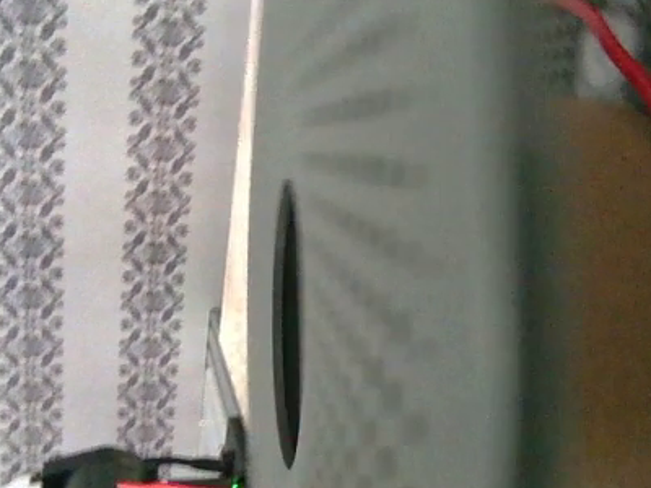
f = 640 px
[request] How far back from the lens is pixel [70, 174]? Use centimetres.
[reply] 68.8 centimetres
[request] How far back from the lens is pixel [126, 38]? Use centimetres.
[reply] 66.7 centimetres
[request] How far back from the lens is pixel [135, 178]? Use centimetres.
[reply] 70.8 centimetres
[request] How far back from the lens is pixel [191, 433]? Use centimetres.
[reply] 81.1 centimetres
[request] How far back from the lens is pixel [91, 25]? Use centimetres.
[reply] 65.6 centimetres
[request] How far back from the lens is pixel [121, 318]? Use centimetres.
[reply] 74.6 centimetres
